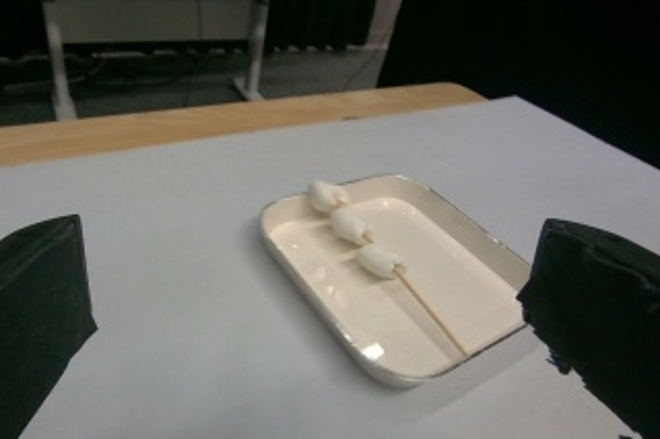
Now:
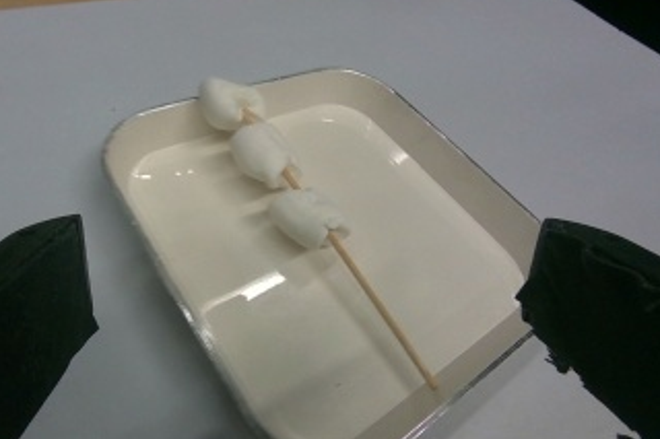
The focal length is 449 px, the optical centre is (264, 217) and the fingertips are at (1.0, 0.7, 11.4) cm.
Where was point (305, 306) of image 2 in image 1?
[382, 311]
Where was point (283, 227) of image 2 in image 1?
[366, 265]
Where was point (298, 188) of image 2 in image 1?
[373, 242]
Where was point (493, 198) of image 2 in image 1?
[499, 252]
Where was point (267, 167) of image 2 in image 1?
[354, 231]
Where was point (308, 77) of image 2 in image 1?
[373, 180]
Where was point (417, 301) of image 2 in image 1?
[453, 312]
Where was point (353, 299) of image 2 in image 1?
[412, 309]
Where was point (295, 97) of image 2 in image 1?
[366, 193]
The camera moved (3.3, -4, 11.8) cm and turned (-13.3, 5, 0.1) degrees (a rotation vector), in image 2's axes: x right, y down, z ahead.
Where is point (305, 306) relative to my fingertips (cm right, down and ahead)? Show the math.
Match in image 1: (382, 311)
Lens distortion: small
With the camera's turn undone = (382, 311) rotated by (13.3, -5, -0.1) degrees = (339, 204)
Disparity in y = 204 - 306 = -102 px
Pixels from centre = 204 - 217 = -13 px
Depth = (focal length * move down - pixels from centre * move ahead) / disparity = (449 * (-4) - (-13) * 11.8) / (-102) = (-1796 - (-153.4)) / (-102) = -1642.6 / (-102) = 16.1 cm
Right of the camera = (x - centre x) * depth / focal length = (305 - 264) * 16.1 / 449 = 1.5 cm
Down from the camera = (y - centre y) * depth / focal length = (306 - 217) * 16.1 / 449 = 3.2 cm
Offset = (right, down, depth) - fingertips = (1.5, 3.2, 16.1) - (1.0, 0.7, 11.4) = (0.5, 2.5, 4.7) cm
Between the fingers? no
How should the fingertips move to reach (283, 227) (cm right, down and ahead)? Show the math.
Match in image 1: (366, 265)
Lens distortion: small
With the camera's turn undone = (366, 265) rotated by (13.3, -5, -0.1) degrees = (326, 160)
Disparity in y = 160 - 227 = -67 px
Pixels from centre = 160 - 217 = -57 px
Depth = (focal length * move down - pixels from centre * move ahead) / disparity = (449 * (-4) - (-57) * 11.8) / (-67) = (-1796 - (-672.6)) / (-67) = -1123.4 / (-67) = 16.8 cm
Right of the camera = (x - centre x) * depth / focal length = (283 - 264) * 16.8 / 449 = 0.7 cm
Down from the camera = (y - centre y) * depth / focal length = (227 - 217) * 16.8 / 449 = 0.4 cm
Offset = (right, down, depth) - fingertips = (0.7, 0.4, 16.8) - (1.0, 0.7, 11.4) = (-0.3, -0.3, 5.4) cm
Between the fingers? no
